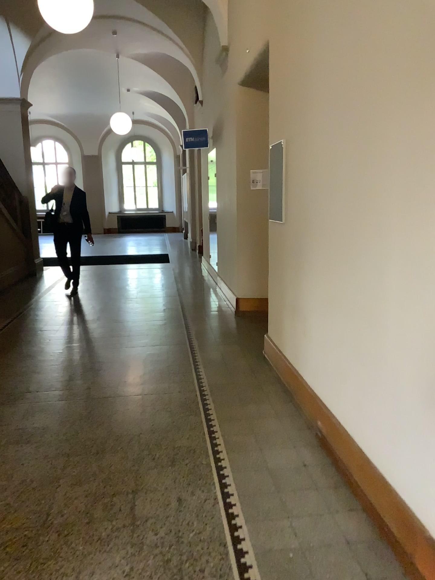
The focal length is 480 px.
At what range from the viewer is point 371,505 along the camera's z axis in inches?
84.9

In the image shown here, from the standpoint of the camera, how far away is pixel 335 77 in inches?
97.3

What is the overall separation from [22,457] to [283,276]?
217 centimetres

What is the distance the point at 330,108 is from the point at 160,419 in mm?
2151

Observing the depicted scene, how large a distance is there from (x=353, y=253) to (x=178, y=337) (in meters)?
2.91

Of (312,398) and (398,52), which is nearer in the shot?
(398,52)

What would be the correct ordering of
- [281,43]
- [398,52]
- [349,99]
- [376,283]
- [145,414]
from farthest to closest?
[281,43]
[145,414]
[349,99]
[376,283]
[398,52]

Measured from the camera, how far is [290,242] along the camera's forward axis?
348cm

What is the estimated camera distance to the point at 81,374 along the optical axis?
3.99 metres

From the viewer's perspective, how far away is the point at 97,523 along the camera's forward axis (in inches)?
84.7

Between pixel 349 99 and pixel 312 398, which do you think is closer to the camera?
pixel 349 99

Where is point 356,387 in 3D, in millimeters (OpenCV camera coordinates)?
(695, 518, 2402)

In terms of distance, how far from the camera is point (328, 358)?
9.17 ft

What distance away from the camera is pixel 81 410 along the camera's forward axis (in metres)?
3.31

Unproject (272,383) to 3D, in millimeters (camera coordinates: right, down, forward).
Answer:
(433, 778, 3768)

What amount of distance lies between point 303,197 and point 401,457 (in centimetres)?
174

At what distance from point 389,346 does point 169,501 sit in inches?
49.5

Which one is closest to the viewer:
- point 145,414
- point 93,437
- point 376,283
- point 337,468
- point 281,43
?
point 376,283

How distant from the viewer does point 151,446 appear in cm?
281

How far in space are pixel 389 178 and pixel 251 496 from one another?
5.23 ft

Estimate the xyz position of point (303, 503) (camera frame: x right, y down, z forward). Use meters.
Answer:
(0.41, 1.04, 2.27)

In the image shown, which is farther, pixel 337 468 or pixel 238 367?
pixel 238 367

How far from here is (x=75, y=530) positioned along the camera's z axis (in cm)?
211
